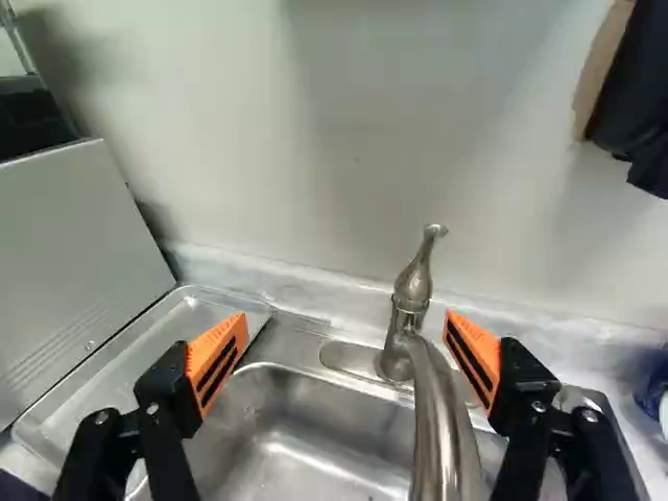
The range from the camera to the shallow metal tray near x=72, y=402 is 35.6 centimeters.
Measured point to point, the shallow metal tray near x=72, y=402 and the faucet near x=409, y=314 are 51.2 centimeters apart.
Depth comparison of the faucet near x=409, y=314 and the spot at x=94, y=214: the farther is the spot at x=94, y=214.
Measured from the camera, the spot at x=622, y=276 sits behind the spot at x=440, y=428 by 16.5 centimeters.
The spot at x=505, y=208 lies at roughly 31.8 centimeters from the camera.
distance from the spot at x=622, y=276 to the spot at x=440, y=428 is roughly 36.2 centimeters
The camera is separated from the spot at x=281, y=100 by 32.3 centimeters.
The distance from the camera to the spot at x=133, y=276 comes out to 44.1 centimeters.
